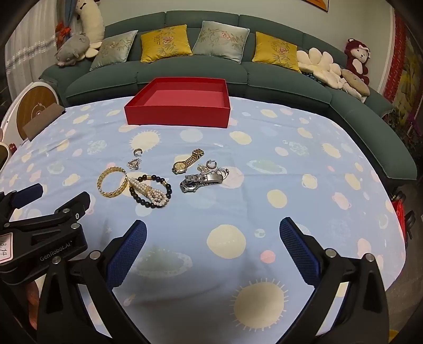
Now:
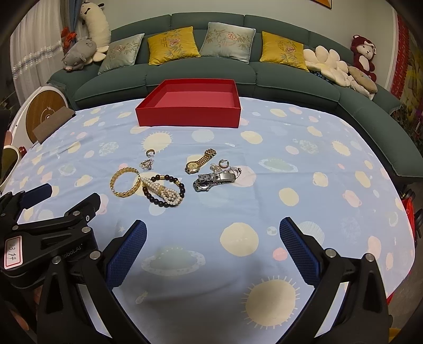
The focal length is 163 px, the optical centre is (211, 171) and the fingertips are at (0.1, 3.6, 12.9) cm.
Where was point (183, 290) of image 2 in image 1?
[171, 292]
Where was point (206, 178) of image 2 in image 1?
[193, 178]
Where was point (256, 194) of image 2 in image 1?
[244, 195]
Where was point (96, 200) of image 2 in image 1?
[86, 198]
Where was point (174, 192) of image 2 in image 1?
[161, 193]
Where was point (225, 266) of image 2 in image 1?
[213, 268]
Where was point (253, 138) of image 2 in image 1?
[242, 138]
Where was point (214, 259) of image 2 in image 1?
[201, 261]
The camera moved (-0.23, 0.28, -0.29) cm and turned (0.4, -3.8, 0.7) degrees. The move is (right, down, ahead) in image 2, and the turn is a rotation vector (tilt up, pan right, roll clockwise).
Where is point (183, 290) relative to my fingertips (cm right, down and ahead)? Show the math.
In image 1: (171, 292)
Lens distortion: too large to triangulate
Estimated depth ~ 14.3 cm
Right of the camera ~ -3.1 cm
Down from the camera ~ 13.1 cm
Offset = (right, down, depth) - fingertips = (-3.1, 13.1, 14.3) - (0.1, 3.6, 12.9) = (-3.2, 9.5, 1.4) cm
Between the fingers? no
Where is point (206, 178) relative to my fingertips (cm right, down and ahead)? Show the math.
In image 1: (193, 178)
Lens distortion: small
With the camera's turn undone = (193, 178) rotated by (-0.4, 3.8, -0.7) degrees = (204, 179)
Disparity in x = 204 - 206 = -2 px, too small to triangulate
Estimated depth ~ 23.8 cm
Right of the camera = (x - centre x) * depth / focal length = (206 - 211) * 23.8 / 163 = -0.7 cm
Down from the camera = (y - centre y) * depth / focal length = (178 - 171) * 23.8 / 163 = 1.0 cm
Offset = (right, down, depth) - fingertips = (-0.7, 1.0, 23.8) - (0.1, 3.6, 12.9) = (-0.8, -2.6, 10.9) cm
Between the fingers? no
